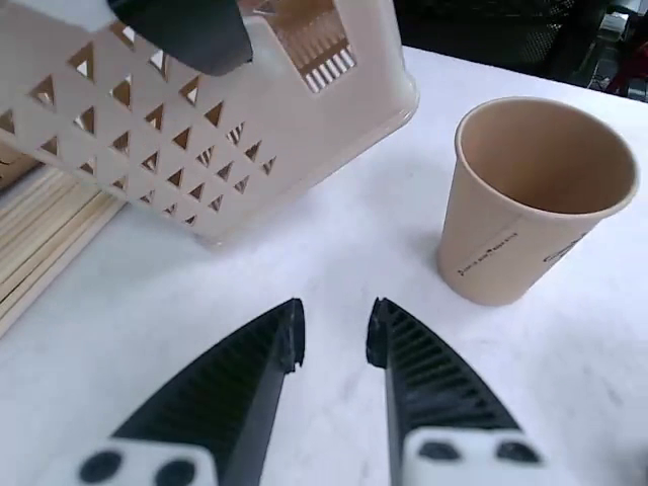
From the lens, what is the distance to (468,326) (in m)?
0.238

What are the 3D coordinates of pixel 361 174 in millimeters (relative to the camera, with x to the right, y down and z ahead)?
(28, -40, 299)

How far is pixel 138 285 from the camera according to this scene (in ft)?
0.825

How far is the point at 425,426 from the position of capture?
0.274ft

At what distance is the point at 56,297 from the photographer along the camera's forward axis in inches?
9.69

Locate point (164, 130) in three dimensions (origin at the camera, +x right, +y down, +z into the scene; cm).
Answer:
(-6.2, -4.2, 18.5)

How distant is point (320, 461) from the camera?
0.202 metres

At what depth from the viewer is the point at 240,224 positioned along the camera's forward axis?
256 mm

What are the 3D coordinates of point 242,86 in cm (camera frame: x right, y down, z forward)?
(-3.0, -5.9, 18.0)

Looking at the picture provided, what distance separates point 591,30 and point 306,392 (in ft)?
1.756

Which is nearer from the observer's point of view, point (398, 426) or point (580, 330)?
point (398, 426)

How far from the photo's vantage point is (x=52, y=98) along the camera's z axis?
0.522 feet

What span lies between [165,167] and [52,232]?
0.115 metres

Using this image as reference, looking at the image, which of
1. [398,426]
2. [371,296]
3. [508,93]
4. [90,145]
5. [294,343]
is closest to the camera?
[398,426]

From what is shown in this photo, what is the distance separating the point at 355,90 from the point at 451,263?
100mm

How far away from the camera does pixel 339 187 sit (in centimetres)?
29.2

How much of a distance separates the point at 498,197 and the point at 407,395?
0.109 m

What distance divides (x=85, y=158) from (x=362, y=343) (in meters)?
0.151

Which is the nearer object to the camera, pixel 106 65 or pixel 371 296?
pixel 106 65

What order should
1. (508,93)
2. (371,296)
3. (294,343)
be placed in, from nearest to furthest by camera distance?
1. (294,343)
2. (371,296)
3. (508,93)

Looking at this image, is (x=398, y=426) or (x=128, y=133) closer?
(x=398, y=426)

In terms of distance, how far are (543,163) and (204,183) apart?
166 mm

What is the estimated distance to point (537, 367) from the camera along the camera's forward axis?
0.227 meters
